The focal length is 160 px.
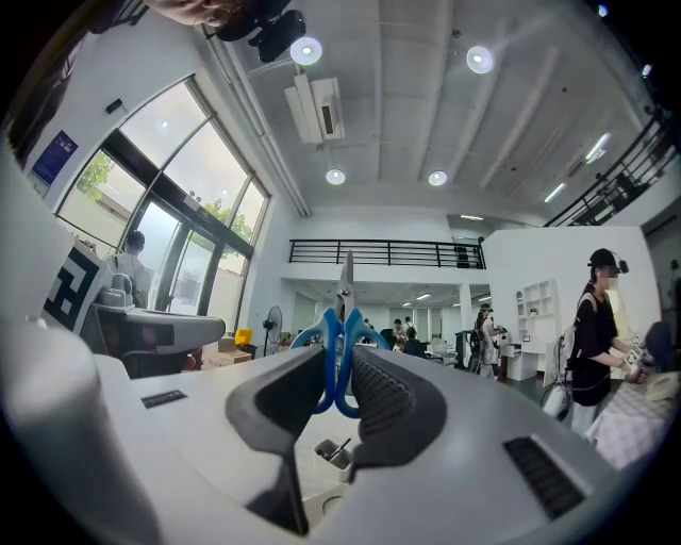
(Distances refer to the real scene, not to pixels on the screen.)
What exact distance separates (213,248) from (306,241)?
2.73 m

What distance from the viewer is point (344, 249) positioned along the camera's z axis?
182.49 inches

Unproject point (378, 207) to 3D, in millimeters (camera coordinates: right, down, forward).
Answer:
(1182, -2011, 4958)

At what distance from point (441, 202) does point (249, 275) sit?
602.1 cm

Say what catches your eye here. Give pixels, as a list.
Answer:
- scissors (342,315)

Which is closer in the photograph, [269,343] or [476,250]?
[269,343]

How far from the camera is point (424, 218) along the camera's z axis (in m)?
4.60

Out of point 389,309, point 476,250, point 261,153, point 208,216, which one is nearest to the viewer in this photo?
point 208,216

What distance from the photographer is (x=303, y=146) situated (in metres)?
3.90

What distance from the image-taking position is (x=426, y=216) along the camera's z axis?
4.61 metres

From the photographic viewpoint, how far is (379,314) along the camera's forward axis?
7.33m

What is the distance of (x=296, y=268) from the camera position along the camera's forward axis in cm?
445.6

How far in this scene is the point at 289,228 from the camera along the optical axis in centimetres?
478.9

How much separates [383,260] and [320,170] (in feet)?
11.54

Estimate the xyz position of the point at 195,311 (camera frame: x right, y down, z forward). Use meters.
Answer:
(-2.454, 0.715, 2.071)

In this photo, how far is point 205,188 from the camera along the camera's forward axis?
7.295 ft

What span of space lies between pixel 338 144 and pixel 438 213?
3739 mm

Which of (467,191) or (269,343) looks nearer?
(269,343)
